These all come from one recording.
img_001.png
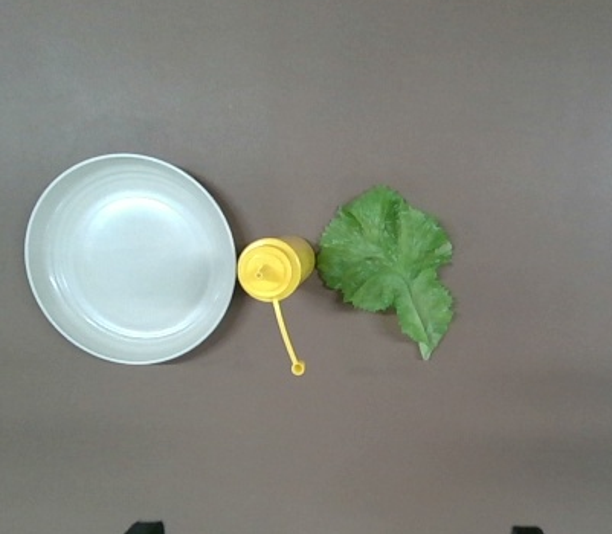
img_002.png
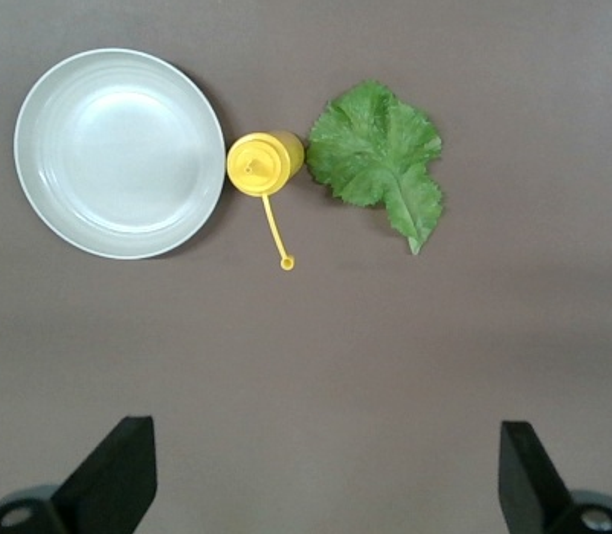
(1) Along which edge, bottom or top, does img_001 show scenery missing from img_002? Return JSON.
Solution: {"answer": "top"}
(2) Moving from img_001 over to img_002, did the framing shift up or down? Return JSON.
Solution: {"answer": "down"}
